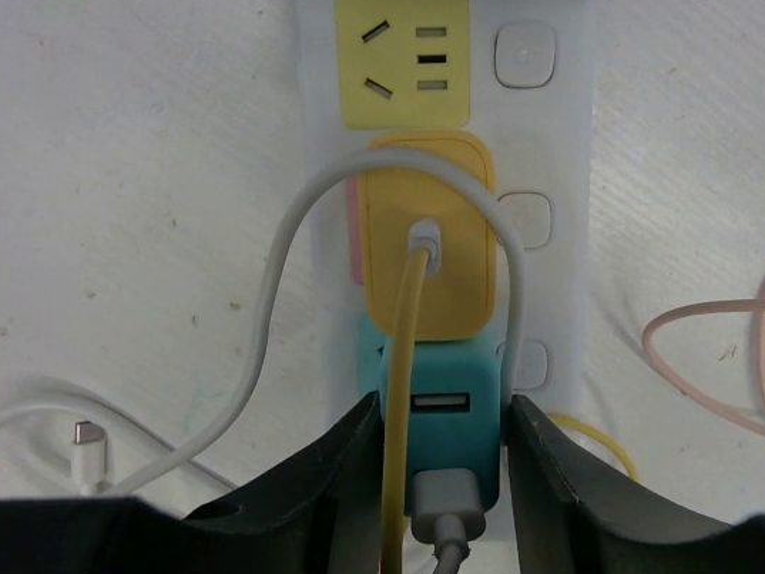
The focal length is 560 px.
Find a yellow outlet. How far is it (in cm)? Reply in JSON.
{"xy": [403, 39], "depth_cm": 14.1}
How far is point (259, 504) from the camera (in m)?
0.077
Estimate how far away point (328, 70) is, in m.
0.143
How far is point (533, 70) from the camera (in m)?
0.143
